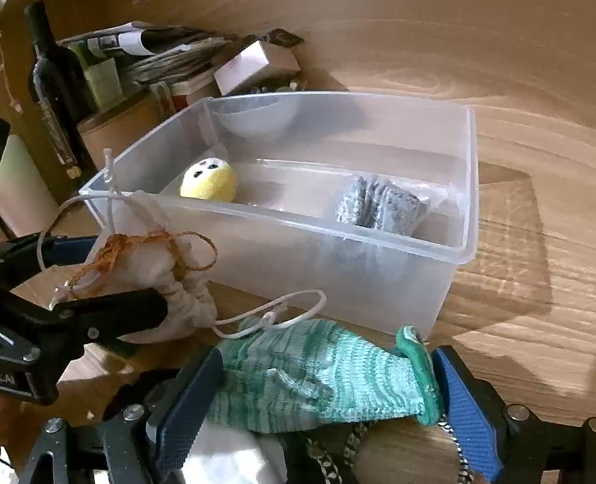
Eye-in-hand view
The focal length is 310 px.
- Report the depth difference of point (x=542, y=69) with respect to point (x=337, y=447). [cm] Use a full sentence.
- Point (x=542, y=69) is farther from the camera than point (x=337, y=447) by 9.2 cm.
- which is deeper point (x=381, y=126) or point (x=140, y=280)
Use a full sentence.
- Of point (x=381, y=126) and point (x=140, y=280), the more distant from the viewpoint is point (x=381, y=126).
- Point (x=381, y=126) to point (x=396, y=23), how far, in cm? Use a full sentence.
- The segment joining point (x=381, y=126) and point (x=396, y=23) has a length of 14.5 cm.
- What's the range from the camera to point (x=568, y=123), in cm? Use a full sentence.
- The depth of point (x=568, y=123) is 21.5 cm.
- Give me the depth of point (x=396, y=23). [cm] Use a full sentence.
- The depth of point (x=396, y=23) is 24.8 cm.
- i need the depth for point (x=415, y=18)
[cm] Use a full sentence.
- Measured from the camera, point (x=415, y=18) is 23.5 cm away.
- Between point (x=140, y=280) and point (x=542, y=69), what's the distance, in cm? Use a full sentence.
- The 3D distance between point (x=140, y=280) and point (x=542, y=69) comes to 37.3 cm.
